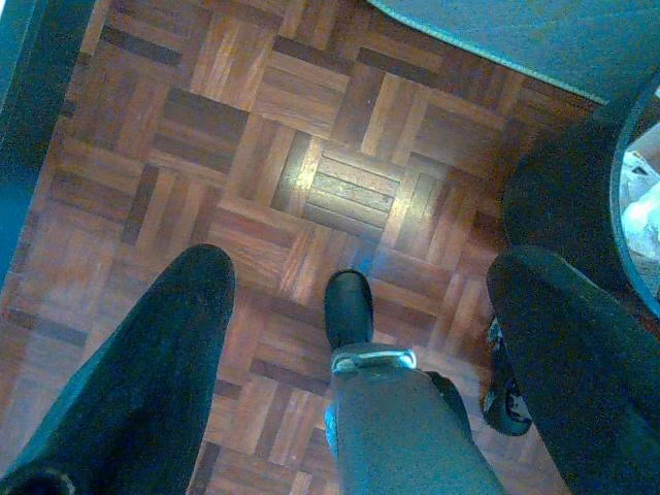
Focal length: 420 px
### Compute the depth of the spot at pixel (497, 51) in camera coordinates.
Roughly 60.8 centimeters from the viewpoint.

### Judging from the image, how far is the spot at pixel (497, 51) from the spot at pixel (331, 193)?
It's about 31.8 centimeters.

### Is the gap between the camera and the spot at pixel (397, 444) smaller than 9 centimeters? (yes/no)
no

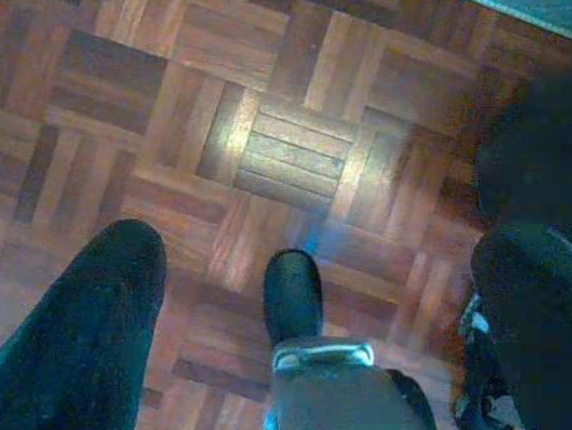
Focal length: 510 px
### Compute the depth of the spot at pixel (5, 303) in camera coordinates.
Roughly 64.0 centimeters from the viewpoint.

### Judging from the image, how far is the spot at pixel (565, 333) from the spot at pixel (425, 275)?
It's about 61.1 centimeters.

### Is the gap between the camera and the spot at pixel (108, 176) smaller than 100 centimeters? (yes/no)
yes

